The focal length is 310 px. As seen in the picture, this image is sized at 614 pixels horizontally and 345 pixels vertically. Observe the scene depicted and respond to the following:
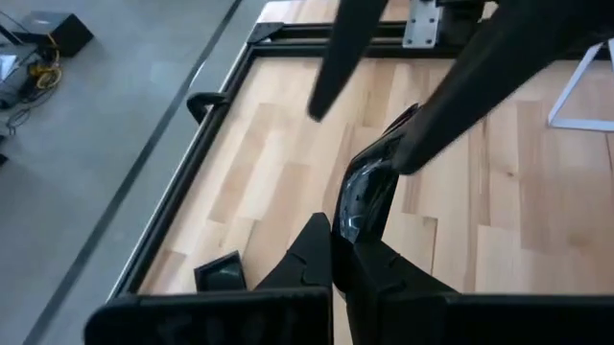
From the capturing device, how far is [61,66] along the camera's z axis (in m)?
2.507

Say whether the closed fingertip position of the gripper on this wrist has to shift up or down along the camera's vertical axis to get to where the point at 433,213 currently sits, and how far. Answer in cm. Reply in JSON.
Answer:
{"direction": "down", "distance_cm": 2.7}

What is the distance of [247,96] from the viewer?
55.9 centimetres

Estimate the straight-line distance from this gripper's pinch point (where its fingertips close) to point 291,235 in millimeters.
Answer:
304

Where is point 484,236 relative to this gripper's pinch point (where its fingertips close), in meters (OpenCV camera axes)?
(0.190, 0.051, 0.243)

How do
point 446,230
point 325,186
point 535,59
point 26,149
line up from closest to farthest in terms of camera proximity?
point 535,59, point 446,230, point 325,186, point 26,149

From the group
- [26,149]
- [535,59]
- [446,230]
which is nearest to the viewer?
[535,59]

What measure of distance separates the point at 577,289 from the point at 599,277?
0.026 meters

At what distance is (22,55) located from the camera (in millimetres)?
2433

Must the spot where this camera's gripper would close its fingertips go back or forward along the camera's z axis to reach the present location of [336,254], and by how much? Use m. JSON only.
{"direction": "back", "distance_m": 0.022}

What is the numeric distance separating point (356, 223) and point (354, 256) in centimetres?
1.5

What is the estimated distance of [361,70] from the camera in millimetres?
529

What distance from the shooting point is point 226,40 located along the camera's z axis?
217.3 centimetres

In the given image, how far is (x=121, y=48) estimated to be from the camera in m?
2.442

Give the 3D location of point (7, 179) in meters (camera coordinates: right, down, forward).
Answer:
(-1.910, 0.028, 1.943)

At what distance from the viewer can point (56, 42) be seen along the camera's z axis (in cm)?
240.5

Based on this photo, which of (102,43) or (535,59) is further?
(102,43)

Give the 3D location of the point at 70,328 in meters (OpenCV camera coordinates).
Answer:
(-1.048, 0.672, 1.347)

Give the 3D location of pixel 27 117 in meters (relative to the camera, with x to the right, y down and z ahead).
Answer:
(-2.073, -0.425, 2.257)

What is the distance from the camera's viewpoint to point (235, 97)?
564mm

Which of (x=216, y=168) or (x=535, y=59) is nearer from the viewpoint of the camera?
(x=535, y=59)

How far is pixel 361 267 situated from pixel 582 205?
0.404 metres

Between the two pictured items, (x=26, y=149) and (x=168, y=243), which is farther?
(x=26, y=149)

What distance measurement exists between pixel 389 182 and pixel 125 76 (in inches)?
103.83

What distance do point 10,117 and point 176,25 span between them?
55.50 inches

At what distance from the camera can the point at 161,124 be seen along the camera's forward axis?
6.199ft
